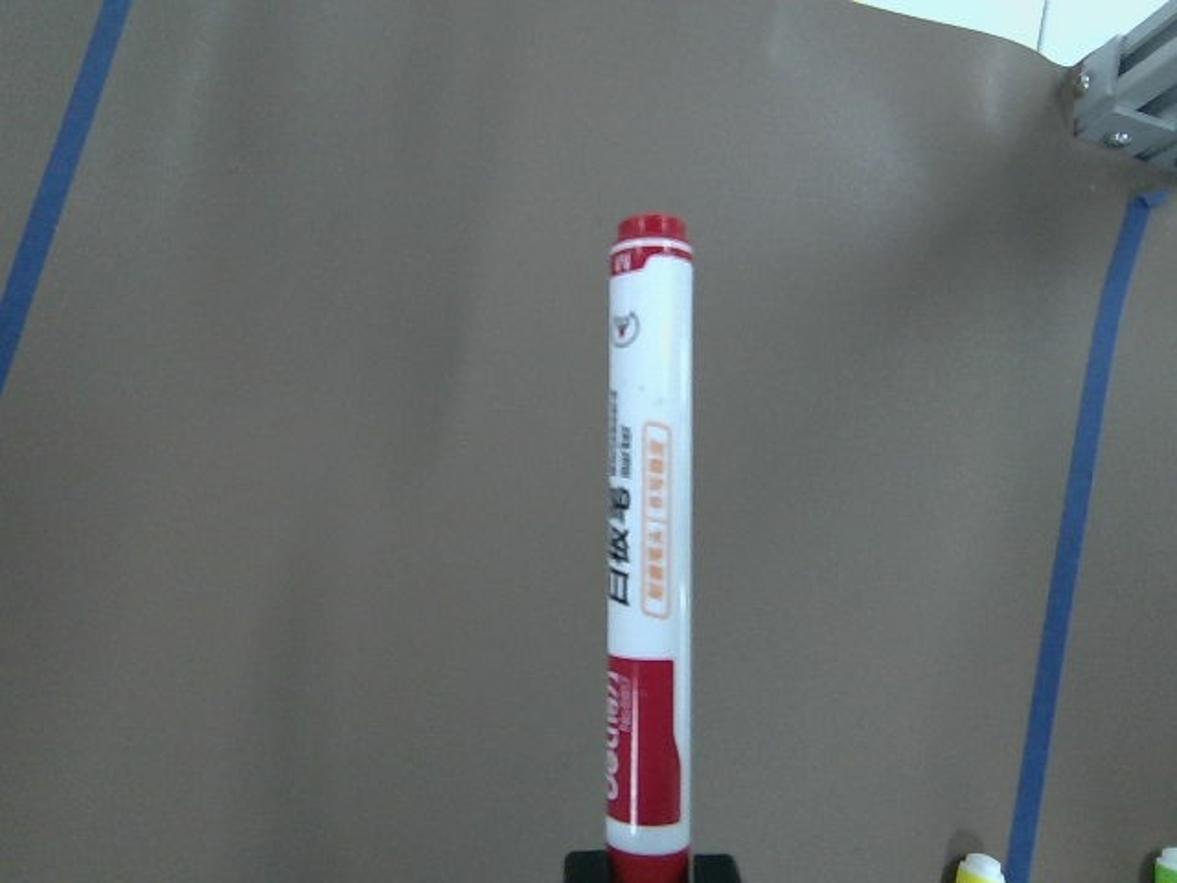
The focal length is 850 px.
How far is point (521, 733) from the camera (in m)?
0.302
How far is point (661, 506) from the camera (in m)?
0.135
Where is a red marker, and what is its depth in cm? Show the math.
Position in the image: (648, 699)
Edges: (609, 548), (690, 549)
Apparent size = √((690 - 609)² + (549 - 548)²) = 81 px
Real size ≈ 1.3 cm
Distance from the camera = focal length × real size / apparent size = 850 × 1.3 / 81 = 13.6 cm
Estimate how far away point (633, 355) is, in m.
0.136
